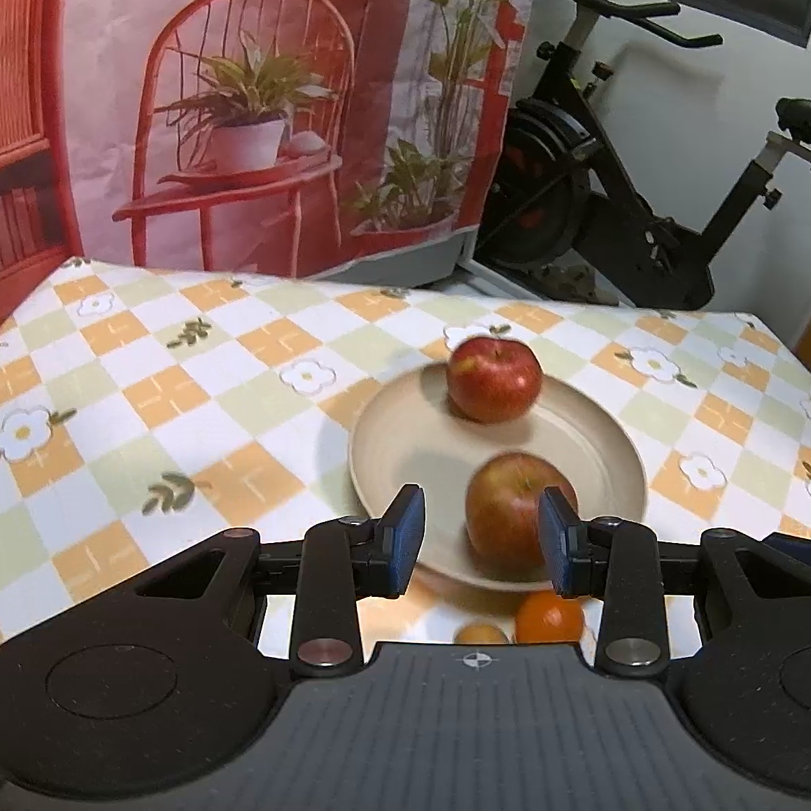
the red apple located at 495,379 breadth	65 mm
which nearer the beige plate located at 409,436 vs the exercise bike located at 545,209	The beige plate
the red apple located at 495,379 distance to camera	347 mm
